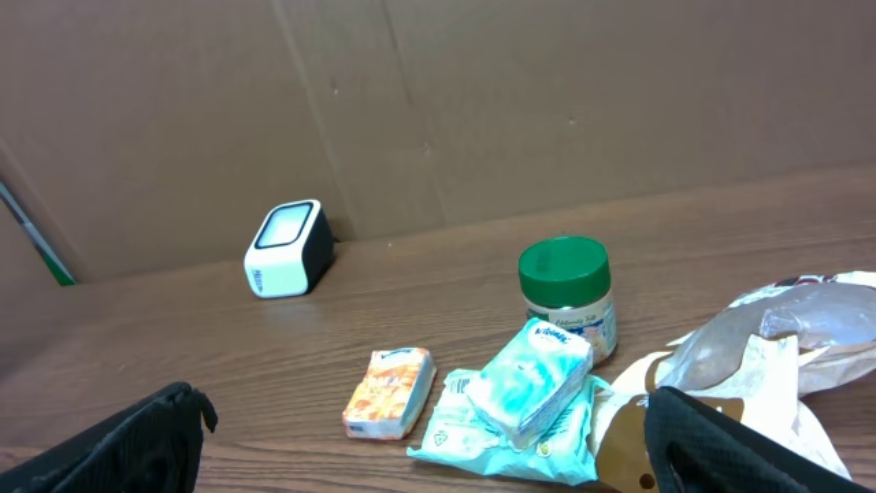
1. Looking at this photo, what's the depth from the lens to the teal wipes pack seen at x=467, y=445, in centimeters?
28.0 cm
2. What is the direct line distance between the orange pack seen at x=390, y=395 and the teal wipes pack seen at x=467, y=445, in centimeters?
7.5 cm
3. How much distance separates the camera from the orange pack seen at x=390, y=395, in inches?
13.1 in
